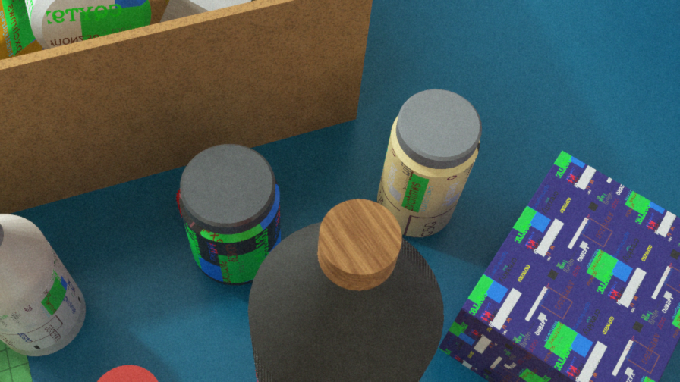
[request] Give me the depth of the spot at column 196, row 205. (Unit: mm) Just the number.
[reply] 515
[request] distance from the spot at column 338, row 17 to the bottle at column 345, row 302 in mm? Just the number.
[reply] 295
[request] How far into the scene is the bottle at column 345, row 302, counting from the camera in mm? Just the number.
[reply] 303
